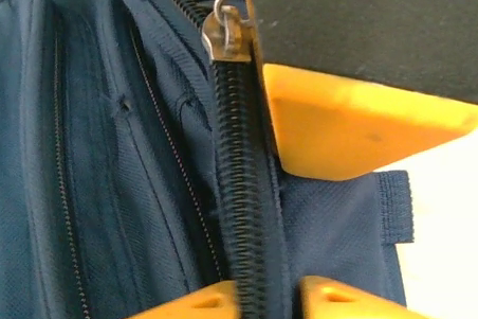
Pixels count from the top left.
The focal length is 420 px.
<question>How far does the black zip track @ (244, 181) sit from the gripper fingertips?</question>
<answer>Roughly 2.9 cm.</answer>
